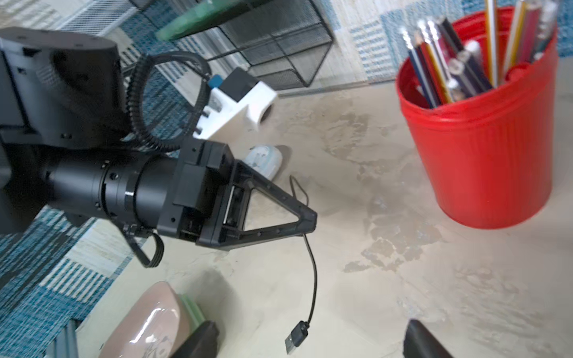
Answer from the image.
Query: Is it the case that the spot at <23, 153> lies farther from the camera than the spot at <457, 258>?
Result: no
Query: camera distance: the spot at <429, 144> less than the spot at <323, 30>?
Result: yes
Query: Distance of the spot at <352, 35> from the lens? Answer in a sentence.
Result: Judging by eye, the spot at <352, 35> is 526 mm from the camera.
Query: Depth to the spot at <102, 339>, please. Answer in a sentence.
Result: The depth of the spot at <102, 339> is 561 mm.
